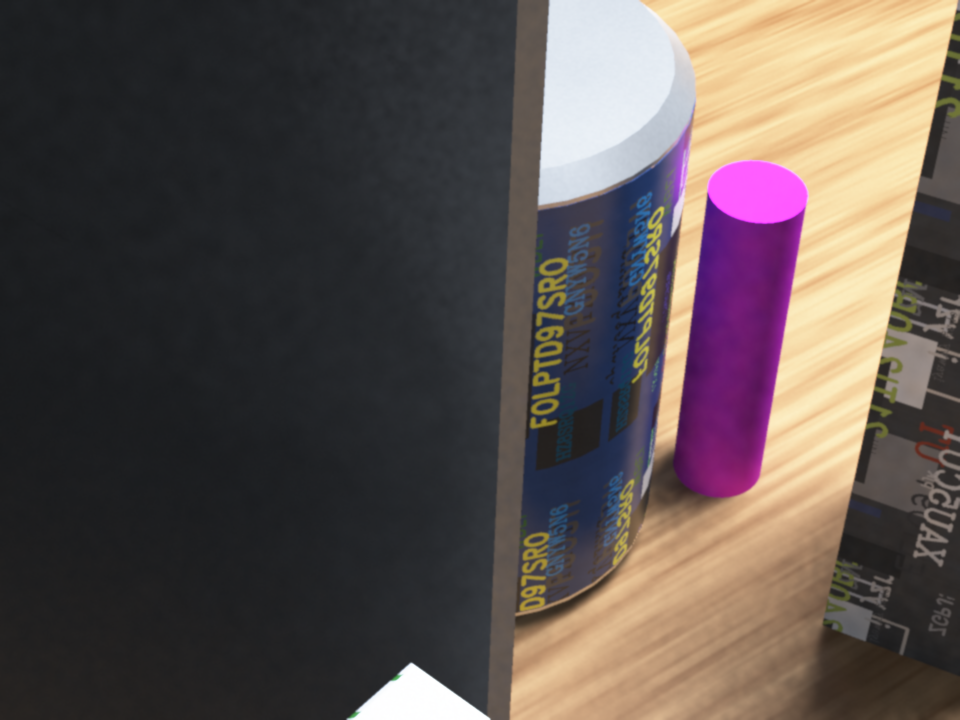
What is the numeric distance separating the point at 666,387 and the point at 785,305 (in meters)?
0.060

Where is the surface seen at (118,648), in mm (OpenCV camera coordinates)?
(-40, 32, 227)

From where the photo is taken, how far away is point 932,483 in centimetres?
36.2

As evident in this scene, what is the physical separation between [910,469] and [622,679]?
0.070m

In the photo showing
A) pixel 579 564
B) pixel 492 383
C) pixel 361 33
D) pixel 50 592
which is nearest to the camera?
pixel 361 33

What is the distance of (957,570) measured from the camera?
37.2cm

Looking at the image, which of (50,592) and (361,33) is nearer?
(361,33)

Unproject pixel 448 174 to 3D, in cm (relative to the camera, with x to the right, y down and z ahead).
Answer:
(-0.3, -1.5, 16.4)

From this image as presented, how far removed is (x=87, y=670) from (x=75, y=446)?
3.8cm

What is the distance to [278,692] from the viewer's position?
8.71 inches

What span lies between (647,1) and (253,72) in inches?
16.02

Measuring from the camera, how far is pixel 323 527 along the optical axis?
0.655ft

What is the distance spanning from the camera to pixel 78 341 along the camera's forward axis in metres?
0.194

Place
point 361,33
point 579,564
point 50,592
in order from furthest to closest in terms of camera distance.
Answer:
point 579,564 > point 50,592 > point 361,33

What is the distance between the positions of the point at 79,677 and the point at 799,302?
0.882ft

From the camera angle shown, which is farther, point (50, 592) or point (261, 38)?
point (50, 592)

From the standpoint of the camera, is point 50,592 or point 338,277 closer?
point 338,277

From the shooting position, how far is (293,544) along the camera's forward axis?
0.667 ft

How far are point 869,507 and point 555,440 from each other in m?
0.060

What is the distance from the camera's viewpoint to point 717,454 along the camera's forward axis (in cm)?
41.5

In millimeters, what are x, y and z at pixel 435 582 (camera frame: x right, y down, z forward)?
(-4, 22, 199)

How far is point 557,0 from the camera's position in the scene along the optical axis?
0.360 m

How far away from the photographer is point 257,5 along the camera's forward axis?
160 millimetres
